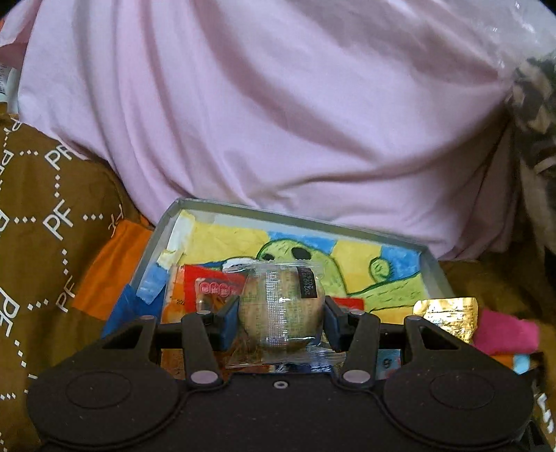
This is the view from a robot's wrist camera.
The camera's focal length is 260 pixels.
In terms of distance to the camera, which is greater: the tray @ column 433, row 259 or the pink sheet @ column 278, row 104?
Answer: The tray.
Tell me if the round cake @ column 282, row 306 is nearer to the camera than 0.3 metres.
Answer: Yes.
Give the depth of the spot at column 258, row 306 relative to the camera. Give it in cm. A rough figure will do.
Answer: 13 centimetres.
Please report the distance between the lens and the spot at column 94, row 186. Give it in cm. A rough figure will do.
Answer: 21 centimetres.
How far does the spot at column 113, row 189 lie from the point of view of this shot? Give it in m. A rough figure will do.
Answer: 0.23 metres.
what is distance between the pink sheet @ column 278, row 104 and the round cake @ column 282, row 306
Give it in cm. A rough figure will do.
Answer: 22 centimetres.
